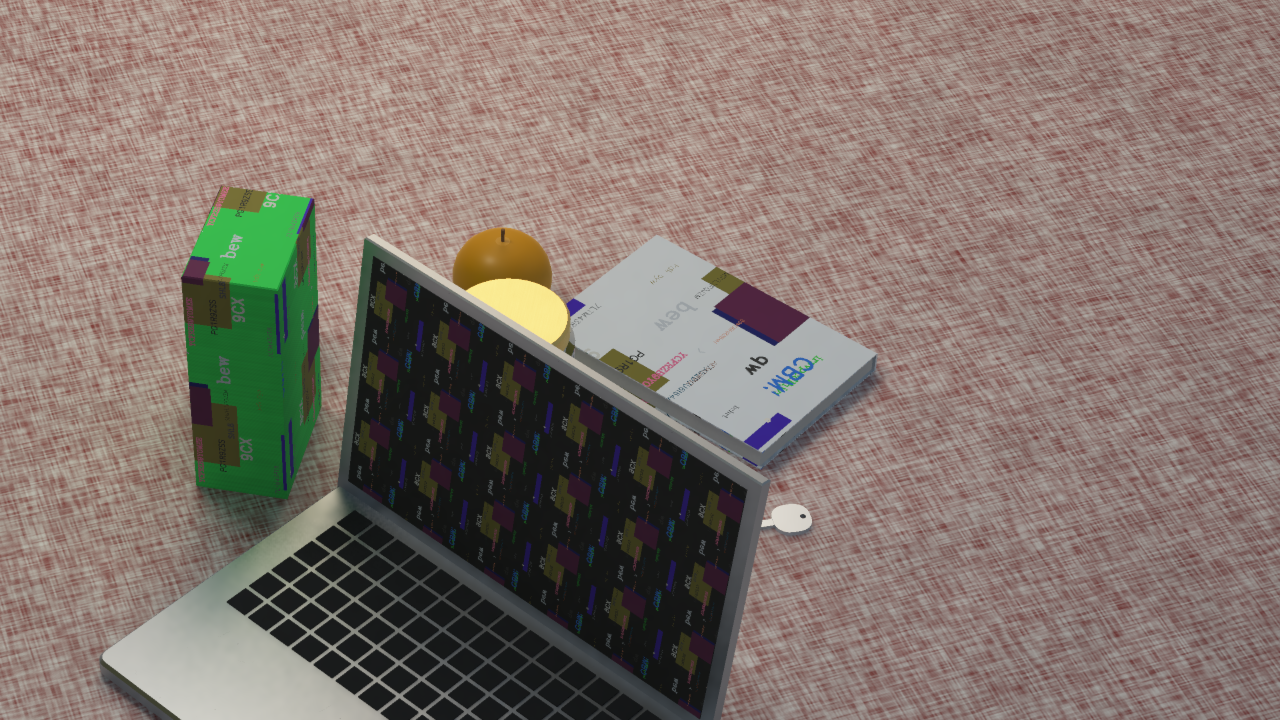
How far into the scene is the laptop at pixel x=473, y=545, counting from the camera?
192 cm.

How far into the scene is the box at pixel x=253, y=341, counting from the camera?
190 cm.

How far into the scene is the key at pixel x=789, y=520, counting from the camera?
199 cm.

